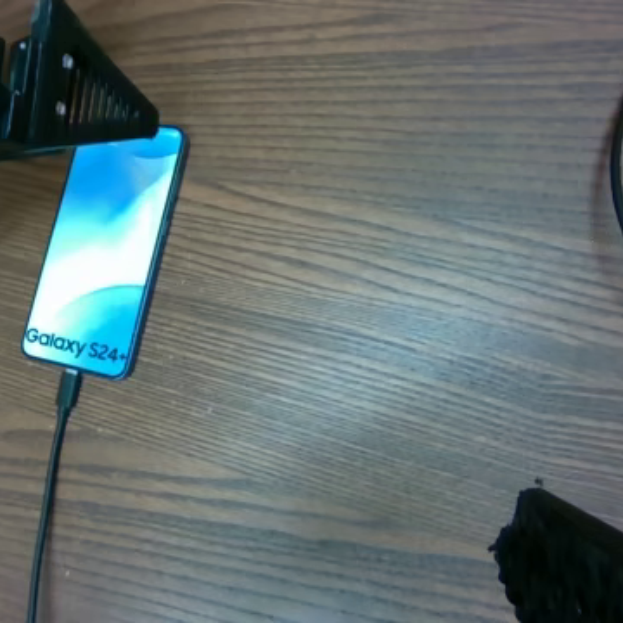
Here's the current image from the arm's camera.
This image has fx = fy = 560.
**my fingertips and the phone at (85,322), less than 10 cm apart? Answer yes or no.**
No.

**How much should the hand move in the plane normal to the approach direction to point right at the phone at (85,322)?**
9.5 cm to the left, 7.6 cm down.

